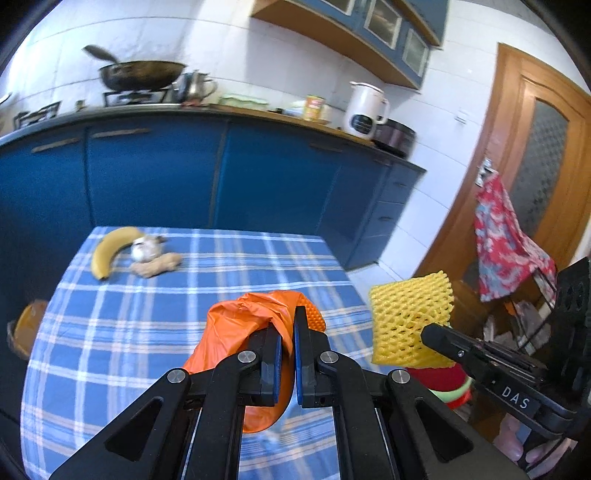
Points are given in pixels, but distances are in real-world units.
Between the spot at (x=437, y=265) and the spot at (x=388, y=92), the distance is 127 cm.
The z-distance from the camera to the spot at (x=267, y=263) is 43 cm.
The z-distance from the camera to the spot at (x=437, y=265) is 122 cm.
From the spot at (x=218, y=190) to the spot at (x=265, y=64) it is 78 cm.
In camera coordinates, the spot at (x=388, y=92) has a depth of 124 cm.
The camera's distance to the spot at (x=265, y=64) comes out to 84 cm.
